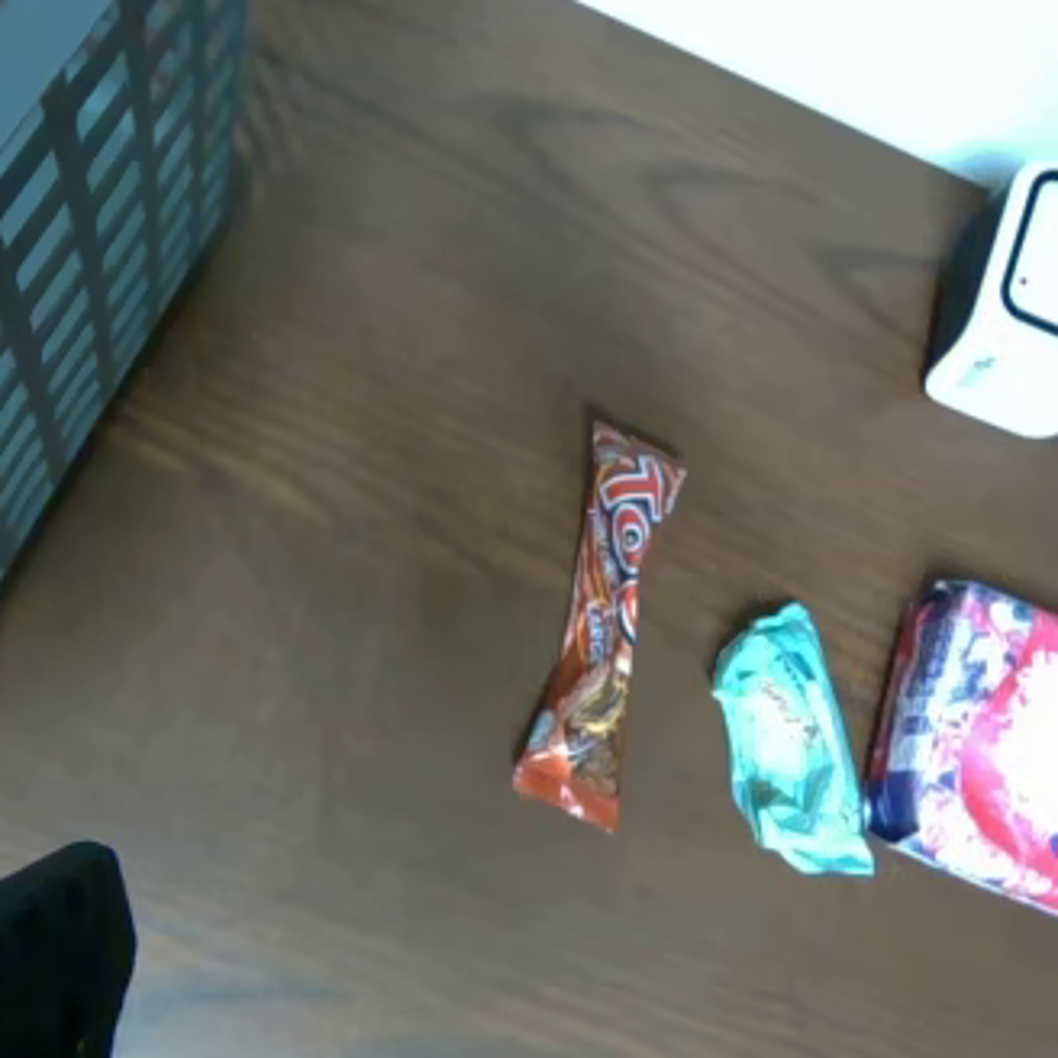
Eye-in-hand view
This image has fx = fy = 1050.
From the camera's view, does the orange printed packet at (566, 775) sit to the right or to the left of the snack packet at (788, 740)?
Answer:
left
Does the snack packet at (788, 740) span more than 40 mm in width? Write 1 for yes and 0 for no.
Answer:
1
